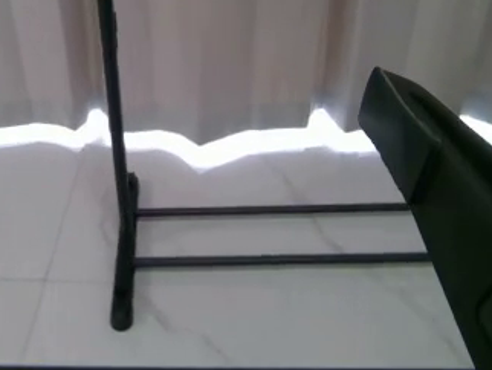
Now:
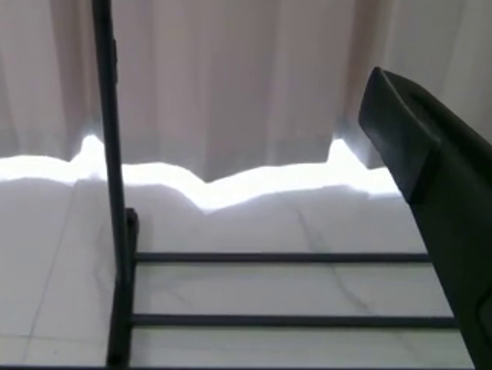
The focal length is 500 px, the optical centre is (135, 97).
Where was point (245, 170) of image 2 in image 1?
[233, 134]
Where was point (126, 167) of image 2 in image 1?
[127, 134]
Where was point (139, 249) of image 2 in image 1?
[140, 206]
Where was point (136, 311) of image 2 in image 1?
[138, 255]
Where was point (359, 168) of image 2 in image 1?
[337, 132]
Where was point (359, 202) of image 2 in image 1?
[338, 161]
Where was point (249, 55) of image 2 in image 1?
[236, 31]
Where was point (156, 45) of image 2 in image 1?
[152, 23]
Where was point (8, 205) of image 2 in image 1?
[20, 172]
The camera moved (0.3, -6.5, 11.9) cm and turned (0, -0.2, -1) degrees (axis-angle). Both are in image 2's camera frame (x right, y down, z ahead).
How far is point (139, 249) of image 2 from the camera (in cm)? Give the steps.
Same point in image 1: (140, 206)
Lens distortion: small
With the camera's turn undone = (140, 206) rotated by (0, 0.2, 1) degrees = (140, 206)
Shift in y = 206 - 249 = -43 px
Pixels from centre = 206 - 97 = 109 px
Depth = (focal length * move down - pixels from centre * move ahead) / shift = (500 * (-6.5) - 109 * 11.9) / (-43) = (-3250 - 1297.1) / (-43) = -4547.1 / (-43) = 105.7 cm
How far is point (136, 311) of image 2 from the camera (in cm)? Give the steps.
Same point in image 1: (138, 255)
Lens distortion: small
With the camera's turn undone = (138, 255) rotated by (0, 0.2, 1) degrees = (137, 255)
Shift in y = 255 - 311 = -56 px
Pixels from centre = 255 - 97 = 158 px
Depth = (focal length * move down - pixels from centre * move ahead) / shift = (500 * (-6.5) - 158 * 11.9) / (-56) = (-3250 - 1880.2) / (-56) = -5130.2 / (-56) = 91.6 cm
